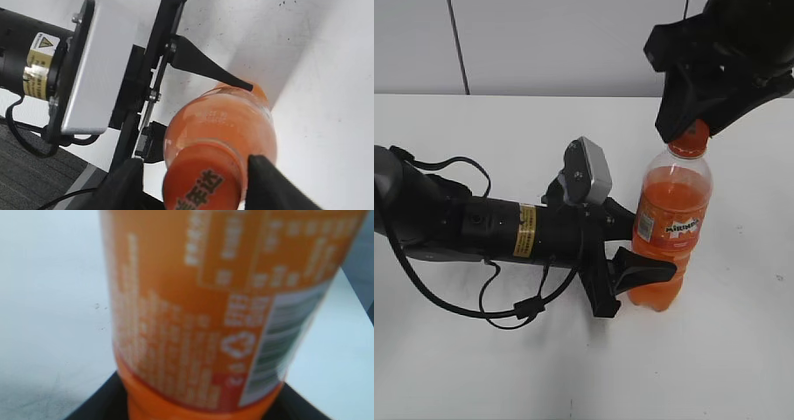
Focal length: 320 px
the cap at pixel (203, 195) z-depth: 0.110 metres
